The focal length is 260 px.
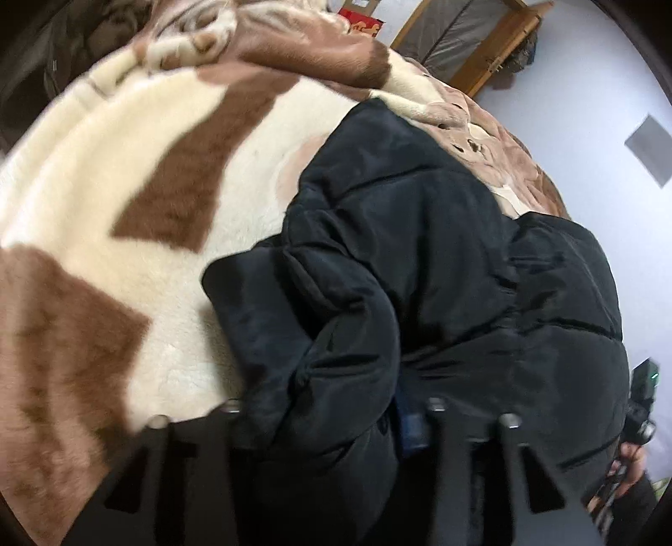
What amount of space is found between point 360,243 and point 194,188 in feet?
0.399

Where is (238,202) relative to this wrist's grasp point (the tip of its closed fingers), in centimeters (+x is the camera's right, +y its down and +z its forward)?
(-6.3, -9.3, 2.9)

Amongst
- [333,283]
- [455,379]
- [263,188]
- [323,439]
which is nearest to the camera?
[323,439]

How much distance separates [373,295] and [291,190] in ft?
0.405

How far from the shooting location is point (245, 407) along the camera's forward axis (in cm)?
8.3

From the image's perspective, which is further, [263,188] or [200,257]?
[263,188]

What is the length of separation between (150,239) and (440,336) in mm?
171

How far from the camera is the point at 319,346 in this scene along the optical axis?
0.319 feet

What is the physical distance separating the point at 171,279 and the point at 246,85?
261 millimetres

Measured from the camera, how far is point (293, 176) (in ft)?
0.633

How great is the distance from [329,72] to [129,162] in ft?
1.143

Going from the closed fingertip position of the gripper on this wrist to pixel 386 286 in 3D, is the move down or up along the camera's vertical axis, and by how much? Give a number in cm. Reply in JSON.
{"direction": "up", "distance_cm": 3.6}

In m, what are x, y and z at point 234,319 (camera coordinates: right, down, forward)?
(-0.040, 0.013, 0.100)

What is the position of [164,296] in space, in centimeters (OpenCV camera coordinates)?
(-8.6, 0.4, 11.3)

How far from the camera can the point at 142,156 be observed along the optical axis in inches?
5.53

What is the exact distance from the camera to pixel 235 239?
14.8cm

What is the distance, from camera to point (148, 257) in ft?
0.385

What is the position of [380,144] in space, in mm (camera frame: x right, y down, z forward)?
(28, -85, 133)

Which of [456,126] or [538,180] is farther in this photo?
[538,180]

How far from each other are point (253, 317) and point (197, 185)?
0.378 feet

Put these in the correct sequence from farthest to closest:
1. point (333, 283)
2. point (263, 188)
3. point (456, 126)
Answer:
point (456, 126), point (263, 188), point (333, 283)

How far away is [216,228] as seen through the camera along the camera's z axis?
144mm

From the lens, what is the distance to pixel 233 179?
166mm

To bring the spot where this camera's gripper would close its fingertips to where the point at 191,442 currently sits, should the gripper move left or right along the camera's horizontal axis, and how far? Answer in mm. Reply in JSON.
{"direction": "left", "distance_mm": 45}

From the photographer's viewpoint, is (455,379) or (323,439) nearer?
(323,439)

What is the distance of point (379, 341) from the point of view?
0.094m

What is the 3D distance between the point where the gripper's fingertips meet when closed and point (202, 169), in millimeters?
157
